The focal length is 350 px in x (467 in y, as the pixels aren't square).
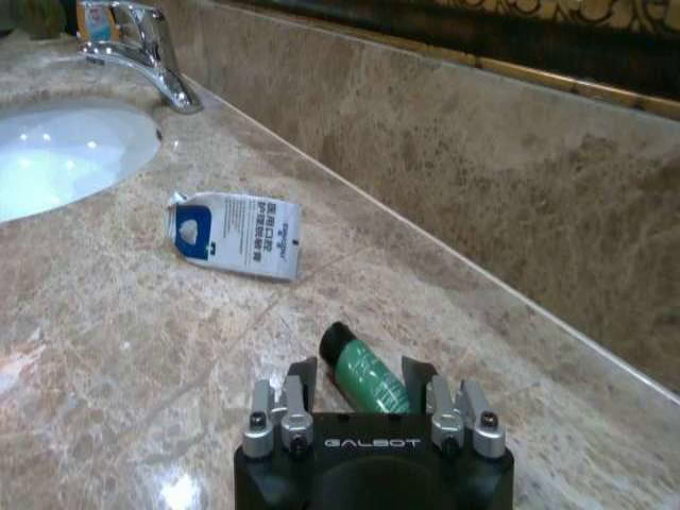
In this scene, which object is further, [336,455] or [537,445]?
[537,445]

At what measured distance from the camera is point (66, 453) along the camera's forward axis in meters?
0.20

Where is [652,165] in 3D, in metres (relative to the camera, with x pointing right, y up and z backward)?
(0.186, 0.044, -0.204)

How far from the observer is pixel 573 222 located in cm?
24.4

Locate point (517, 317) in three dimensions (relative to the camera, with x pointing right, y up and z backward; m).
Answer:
(0.142, -0.032, -0.275)

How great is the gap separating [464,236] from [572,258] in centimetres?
8.8

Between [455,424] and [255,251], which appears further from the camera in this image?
[255,251]

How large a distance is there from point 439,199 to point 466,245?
4.2cm

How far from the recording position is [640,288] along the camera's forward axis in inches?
8.83

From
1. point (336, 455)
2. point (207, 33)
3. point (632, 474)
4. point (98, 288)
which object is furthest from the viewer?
point (207, 33)

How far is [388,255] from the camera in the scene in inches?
12.89

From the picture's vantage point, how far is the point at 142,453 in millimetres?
199

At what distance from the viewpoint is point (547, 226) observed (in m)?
0.26

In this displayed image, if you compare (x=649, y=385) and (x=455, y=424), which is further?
(x=649, y=385)

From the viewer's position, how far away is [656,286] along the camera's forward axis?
8.56 inches

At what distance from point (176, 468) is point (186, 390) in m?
0.04

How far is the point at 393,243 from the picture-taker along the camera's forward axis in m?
0.34

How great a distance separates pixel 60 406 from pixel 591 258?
0.36m

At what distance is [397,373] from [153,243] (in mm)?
255

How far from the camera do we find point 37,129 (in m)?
0.65

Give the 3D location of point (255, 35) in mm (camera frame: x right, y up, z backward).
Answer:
(-124, 249, -499)

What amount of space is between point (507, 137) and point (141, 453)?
296 millimetres

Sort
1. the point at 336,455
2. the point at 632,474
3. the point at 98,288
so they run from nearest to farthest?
1. the point at 336,455
2. the point at 632,474
3. the point at 98,288
